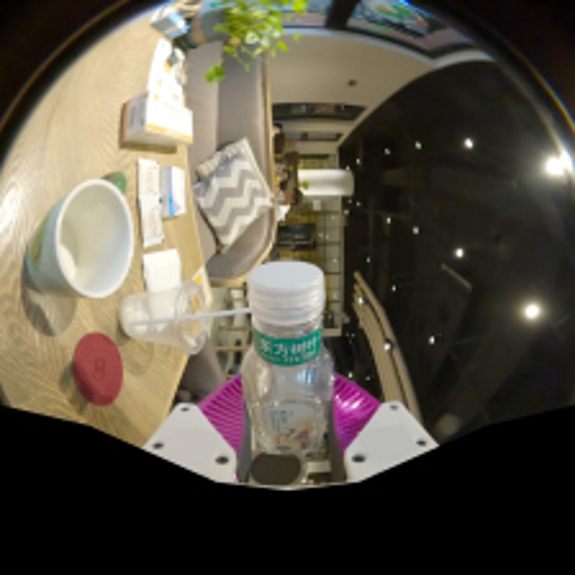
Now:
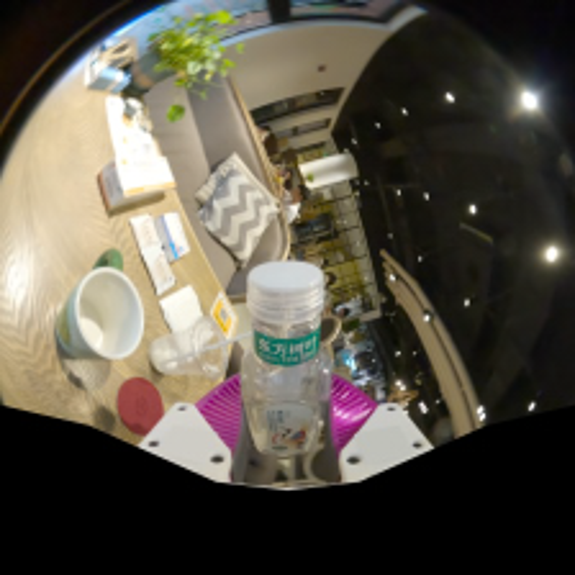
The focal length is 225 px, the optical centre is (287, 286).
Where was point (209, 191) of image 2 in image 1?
[210, 167]
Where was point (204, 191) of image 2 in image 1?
[205, 165]
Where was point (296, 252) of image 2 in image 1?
[272, 254]
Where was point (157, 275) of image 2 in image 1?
[148, 227]
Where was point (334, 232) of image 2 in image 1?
[314, 244]
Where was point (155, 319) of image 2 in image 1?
[133, 273]
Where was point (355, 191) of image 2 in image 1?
[345, 209]
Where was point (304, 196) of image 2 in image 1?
[296, 200]
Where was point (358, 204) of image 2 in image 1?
[344, 222]
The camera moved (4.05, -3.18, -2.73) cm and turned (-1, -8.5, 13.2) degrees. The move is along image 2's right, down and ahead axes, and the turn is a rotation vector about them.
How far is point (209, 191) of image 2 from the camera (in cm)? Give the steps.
Same point in image 1: (210, 167)
Lens distortion: too large to triangulate
Depth ≈ 104.2 cm
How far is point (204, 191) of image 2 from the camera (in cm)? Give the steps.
Same point in image 1: (205, 165)
Lens distortion: too large to triangulate
Depth ≈ 102.6 cm
